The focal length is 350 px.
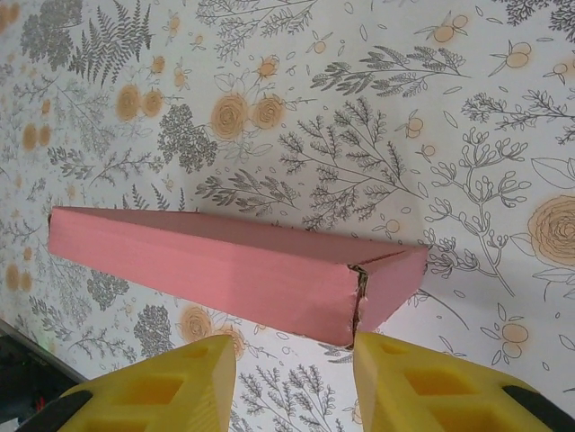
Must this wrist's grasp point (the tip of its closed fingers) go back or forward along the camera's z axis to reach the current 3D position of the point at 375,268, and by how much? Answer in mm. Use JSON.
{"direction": "forward", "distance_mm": 35}

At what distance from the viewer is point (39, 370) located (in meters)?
0.44

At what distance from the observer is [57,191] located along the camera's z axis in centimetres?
45.0

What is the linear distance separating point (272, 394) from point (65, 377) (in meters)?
0.30

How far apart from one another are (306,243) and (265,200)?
4.80 inches

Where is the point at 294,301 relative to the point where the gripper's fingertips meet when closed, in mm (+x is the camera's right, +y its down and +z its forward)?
(0, -5, 34)

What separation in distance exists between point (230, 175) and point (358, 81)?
5.19 inches

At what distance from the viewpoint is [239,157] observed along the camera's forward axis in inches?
12.04

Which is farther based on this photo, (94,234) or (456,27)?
(456,27)

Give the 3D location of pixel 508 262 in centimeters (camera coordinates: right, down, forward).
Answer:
(12.9, 2.8, 20.5)

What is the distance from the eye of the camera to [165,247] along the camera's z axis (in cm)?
15.9

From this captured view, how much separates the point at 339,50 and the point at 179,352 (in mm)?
248

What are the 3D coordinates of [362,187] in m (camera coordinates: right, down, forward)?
(0.052, -0.020, 0.251)

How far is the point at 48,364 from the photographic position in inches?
17.30

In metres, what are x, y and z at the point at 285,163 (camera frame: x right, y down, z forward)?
(-0.004, -0.042, 0.283)

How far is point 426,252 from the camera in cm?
22.3

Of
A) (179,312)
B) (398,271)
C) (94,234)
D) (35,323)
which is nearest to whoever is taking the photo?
(398,271)

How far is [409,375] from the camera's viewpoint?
0.07 meters

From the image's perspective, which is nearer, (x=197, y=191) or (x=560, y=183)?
(x=560, y=183)

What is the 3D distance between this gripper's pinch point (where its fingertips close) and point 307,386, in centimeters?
19.8

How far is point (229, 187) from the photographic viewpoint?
1.017 feet

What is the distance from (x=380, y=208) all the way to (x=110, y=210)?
0.18 m

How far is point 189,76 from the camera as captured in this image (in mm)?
339

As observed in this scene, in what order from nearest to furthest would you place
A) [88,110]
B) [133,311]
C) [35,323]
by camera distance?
[133,311] < [88,110] < [35,323]

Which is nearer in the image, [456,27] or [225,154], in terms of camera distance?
[456,27]

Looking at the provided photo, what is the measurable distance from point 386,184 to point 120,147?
298mm

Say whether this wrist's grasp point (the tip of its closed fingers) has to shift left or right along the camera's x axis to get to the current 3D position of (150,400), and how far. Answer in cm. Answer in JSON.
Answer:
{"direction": "left", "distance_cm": 3.0}
